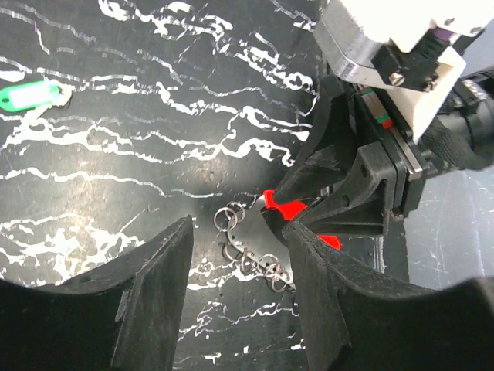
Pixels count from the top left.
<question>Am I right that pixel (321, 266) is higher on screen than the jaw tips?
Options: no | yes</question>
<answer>no</answer>
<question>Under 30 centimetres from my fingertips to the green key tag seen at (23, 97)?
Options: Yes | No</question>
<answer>Yes</answer>
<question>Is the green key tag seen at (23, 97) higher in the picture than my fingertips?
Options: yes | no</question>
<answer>yes</answer>
